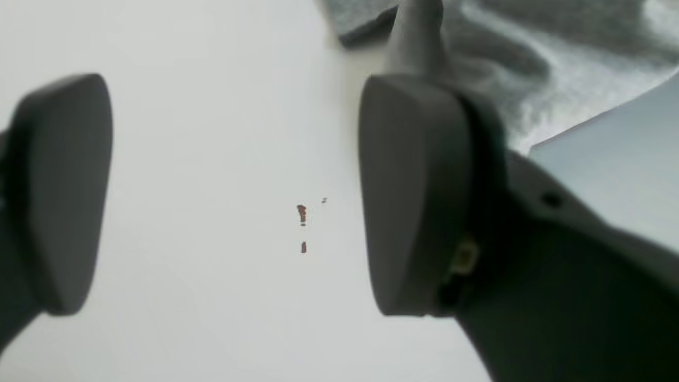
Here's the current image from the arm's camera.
the spot at pixel (129, 75) z-depth	0.309 m.
nearer item, the spot at pixel (271, 229) vs the spot at pixel (183, 98)	The spot at pixel (271, 229).
closest between the spot at pixel (74, 348) and the spot at pixel (75, 147)	The spot at pixel (75, 147).
deeper of the spot at pixel (280, 117) and the spot at pixel (503, 281)	The spot at pixel (280, 117).
real distance the spot at pixel (503, 281) to the spot at pixel (129, 75)	0.277 m.
